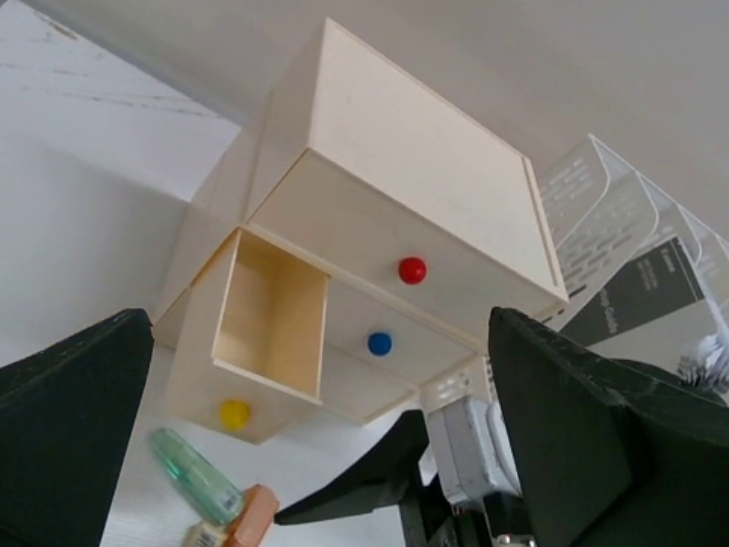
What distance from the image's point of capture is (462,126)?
0.492 m

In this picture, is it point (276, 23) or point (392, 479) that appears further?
point (276, 23)

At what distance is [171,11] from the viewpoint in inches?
24.69

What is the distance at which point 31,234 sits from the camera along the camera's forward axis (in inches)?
18.04

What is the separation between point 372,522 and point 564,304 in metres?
0.254

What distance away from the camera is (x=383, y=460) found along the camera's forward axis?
12.81 inches

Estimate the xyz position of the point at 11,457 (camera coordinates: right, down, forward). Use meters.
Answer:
(-0.052, 0.027, 0.084)

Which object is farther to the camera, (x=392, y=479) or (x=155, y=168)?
(x=155, y=168)

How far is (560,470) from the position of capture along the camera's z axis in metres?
0.103

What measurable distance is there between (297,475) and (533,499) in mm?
411

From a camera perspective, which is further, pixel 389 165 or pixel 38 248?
pixel 38 248

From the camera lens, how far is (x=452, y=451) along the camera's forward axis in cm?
25.6

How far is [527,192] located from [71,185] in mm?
394

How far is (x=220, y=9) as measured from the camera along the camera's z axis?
0.627 m

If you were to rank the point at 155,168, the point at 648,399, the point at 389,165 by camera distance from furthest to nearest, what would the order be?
1. the point at 155,168
2. the point at 389,165
3. the point at 648,399

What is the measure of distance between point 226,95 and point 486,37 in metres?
0.309

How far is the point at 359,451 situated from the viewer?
554 mm

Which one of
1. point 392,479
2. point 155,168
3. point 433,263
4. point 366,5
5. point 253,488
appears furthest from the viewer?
point 366,5

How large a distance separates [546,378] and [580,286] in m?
0.580

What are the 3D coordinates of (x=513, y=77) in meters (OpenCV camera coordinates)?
(0.173, -0.228, 0.689)

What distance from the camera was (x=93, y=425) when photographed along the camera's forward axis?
11.1cm

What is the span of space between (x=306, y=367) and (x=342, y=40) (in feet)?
0.803

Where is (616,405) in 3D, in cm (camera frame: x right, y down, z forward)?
(3.5, 1.8, 8.4)
